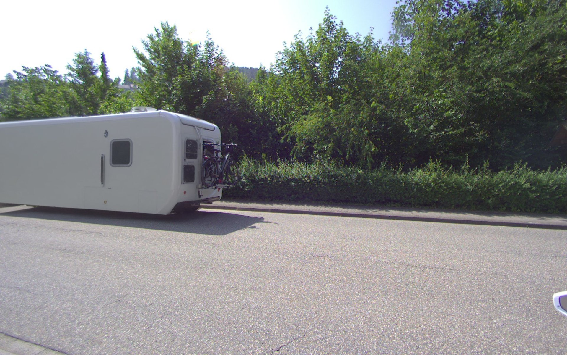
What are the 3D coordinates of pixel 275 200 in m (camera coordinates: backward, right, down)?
(-10.50, -0.35, 0.73)

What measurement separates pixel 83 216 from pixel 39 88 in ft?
53.7

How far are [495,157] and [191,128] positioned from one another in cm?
1021

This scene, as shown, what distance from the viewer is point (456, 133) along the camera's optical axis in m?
11.0

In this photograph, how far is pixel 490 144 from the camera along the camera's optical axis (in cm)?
1118

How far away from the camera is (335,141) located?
1124 cm

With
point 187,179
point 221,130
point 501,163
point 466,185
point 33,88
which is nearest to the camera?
point 187,179

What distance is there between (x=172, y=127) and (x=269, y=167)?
181 inches

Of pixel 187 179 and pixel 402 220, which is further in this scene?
pixel 402 220

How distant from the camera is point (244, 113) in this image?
14041 millimetres

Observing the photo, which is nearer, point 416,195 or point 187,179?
point 187,179

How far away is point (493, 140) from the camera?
10184 mm

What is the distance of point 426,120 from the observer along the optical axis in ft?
35.7

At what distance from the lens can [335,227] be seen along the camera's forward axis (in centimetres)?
658

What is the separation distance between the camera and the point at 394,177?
377 inches

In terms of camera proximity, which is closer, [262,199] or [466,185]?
[466,185]

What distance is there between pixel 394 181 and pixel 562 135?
555cm

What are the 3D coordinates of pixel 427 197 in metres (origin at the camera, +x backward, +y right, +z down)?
(-9.21, 4.50, 0.55)

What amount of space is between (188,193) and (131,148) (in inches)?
80.0

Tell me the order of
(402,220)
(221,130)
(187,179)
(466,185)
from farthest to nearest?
(466,185) → (221,130) → (402,220) → (187,179)

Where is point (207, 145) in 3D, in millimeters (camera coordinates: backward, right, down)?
(-7572, -2038, -854)

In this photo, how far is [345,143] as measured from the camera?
10937 mm

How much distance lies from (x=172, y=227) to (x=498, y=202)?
367 inches
